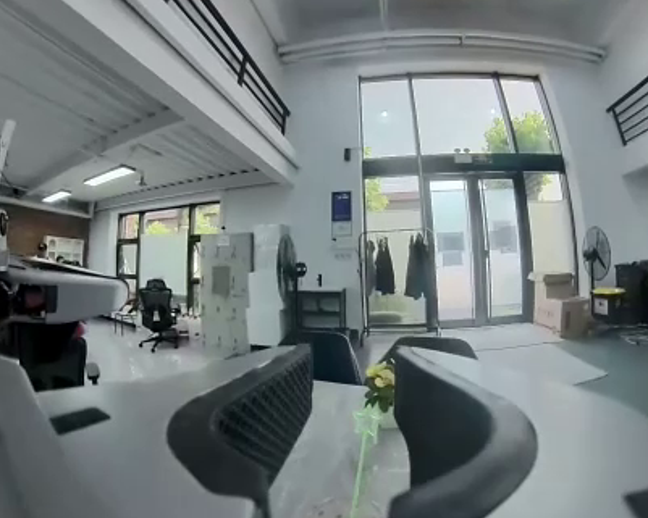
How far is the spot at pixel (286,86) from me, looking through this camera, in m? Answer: 3.72 metres
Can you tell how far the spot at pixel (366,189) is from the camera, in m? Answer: 3.57 metres
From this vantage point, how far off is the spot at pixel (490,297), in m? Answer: 3.14 metres
